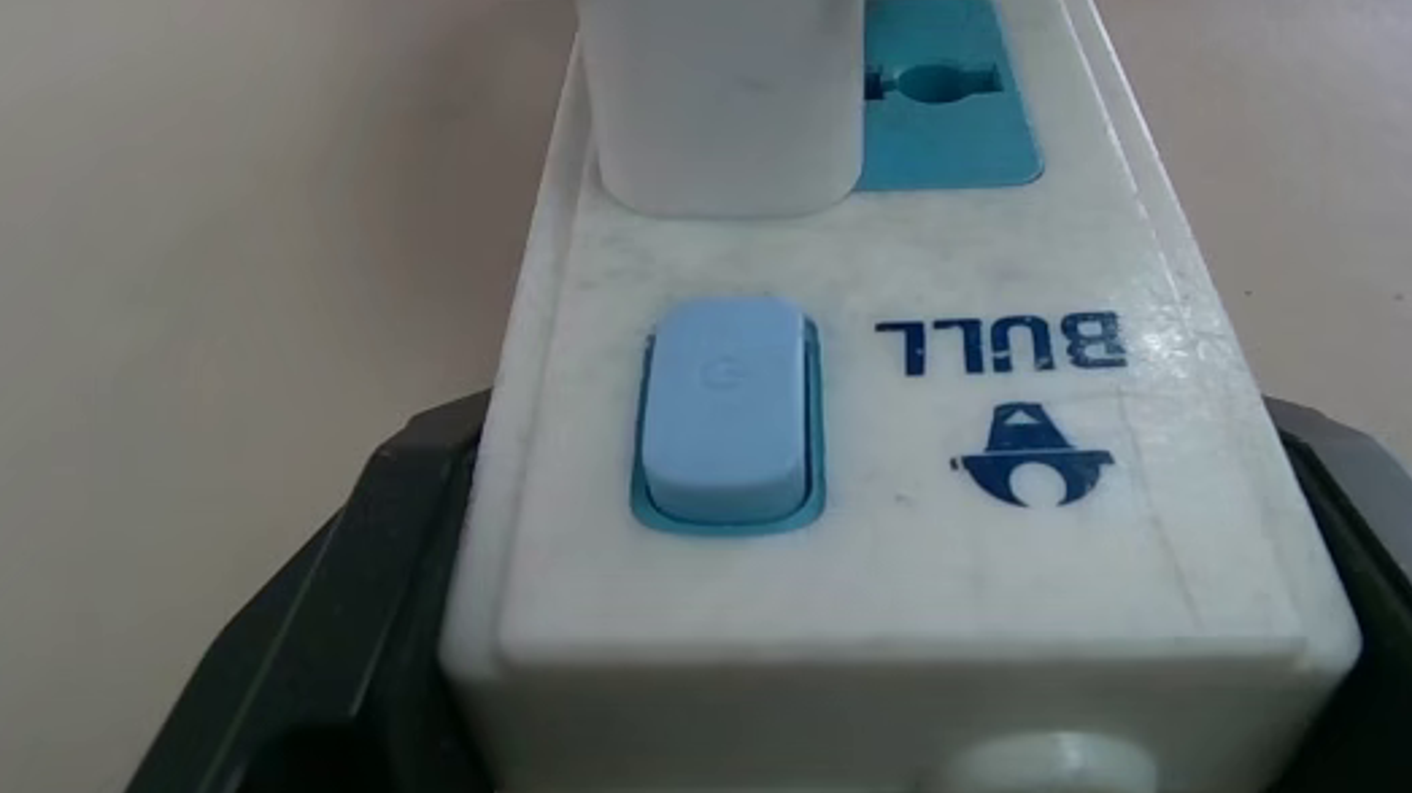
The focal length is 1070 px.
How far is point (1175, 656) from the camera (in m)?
0.064
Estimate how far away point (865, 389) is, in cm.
7.7
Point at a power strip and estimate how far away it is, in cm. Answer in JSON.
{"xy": [992, 632], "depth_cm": 6.5}
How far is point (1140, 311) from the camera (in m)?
0.080
